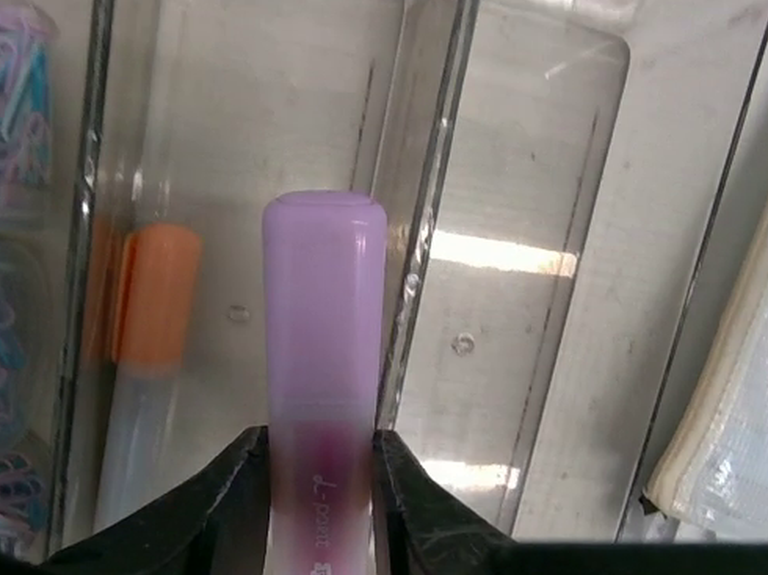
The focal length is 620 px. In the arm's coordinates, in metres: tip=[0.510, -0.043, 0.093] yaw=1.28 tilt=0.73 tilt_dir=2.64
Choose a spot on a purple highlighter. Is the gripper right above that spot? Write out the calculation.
Purple highlighter: at (322, 386)
Going straight down, the gripper lands at: (321, 443)
Gap right in the image ≈ -0.003 m
Gap up in the image ≈ 0.019 m
Image right, in the arm's axes = (cos(yaw), sin(yaw)) = (cos(1.28), sin(1.28)) = (0.287, 0.958)
Image up, in the arm's axes = (-sin(yaw), cos(yaw)) = (-0.958, 0.287)
Move = gap right · image right + gap up · image up = -0.003 · (0.287, 0.958) + 0.019 · (-0.958, 0.287) = (-0.019, 0.003) m
Target = tip + move = (0.510, -0.043) + (-0.019, 0.003) = (0.491, -0.040) m
Distance to move = √((-0.019)² + 0.003²) = 0.019 m
Lined up (within 0.02 m)? 0.019 < 0.02, so yes
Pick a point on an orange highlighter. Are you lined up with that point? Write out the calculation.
Orange highlighter: at (144, 328)
Going straight down, the gripper lands at: (321, 443)
Gap right in the image ≈ -0.046 m
Gap up in the image ≈ 0.025 m
Image right, in the arm's axes = (cos(yaw), sin(yaw)) = (cos(1.28), sin(1.28)) = (0.287, 0.958)
Image up, in the arm's axes = (-sin(yaw), cos(yaw)) = (-0.958, 0.287)
Move = gap right · image right + gap up · image up = -0.046 · (0.287, 0.958) + 0.025 · (-0.958, 0.287) = (-0.037, -0.037) m
Target = tip + move = (0.510, -0.043) + (-0.037, -0.037) = (0.473, -0.080) m
Distance to move = √((-0.037)² + (-0.037)²) = 0.052 m
Lined up (within 0.02 m)? 0.052 ≥ 0.02, so no
